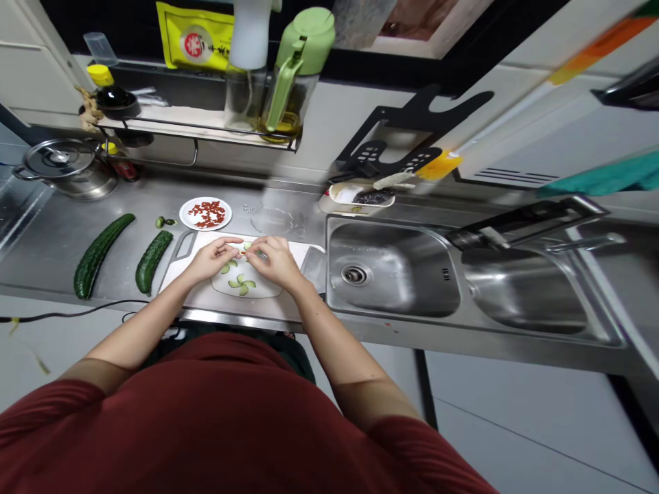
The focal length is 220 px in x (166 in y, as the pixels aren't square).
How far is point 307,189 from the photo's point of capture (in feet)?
2.202

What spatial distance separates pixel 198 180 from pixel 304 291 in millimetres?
546

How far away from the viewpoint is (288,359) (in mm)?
474

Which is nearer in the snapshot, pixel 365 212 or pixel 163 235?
pixel 163 235

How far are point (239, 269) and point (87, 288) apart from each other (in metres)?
0.360

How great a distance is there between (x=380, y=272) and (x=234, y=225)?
58.1 centimetres

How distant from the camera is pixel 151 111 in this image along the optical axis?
1.026ft

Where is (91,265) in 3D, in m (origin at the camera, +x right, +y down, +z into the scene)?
(-0.526, 0.061, 0.344)

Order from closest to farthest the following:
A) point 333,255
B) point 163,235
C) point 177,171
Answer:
point 163,235
point 177,171
point 333,255

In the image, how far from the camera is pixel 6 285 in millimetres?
255

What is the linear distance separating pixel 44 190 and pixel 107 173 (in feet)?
0.720

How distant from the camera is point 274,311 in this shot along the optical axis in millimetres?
513

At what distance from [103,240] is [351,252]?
80.7cm

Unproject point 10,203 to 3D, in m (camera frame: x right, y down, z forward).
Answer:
(-0.841, -0.162, 0.311)

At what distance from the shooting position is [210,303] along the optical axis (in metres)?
0.450

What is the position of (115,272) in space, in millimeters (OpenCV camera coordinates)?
(-501, 90, 389)

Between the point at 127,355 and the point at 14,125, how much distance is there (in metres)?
0.747

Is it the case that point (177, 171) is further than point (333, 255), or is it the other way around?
point (333, 255)

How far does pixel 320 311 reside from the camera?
38.0 centimetres

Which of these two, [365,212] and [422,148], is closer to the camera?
[422,148]

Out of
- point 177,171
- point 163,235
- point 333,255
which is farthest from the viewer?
point 333,255

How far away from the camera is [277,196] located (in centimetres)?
66.1

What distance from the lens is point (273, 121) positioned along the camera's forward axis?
32.3cm
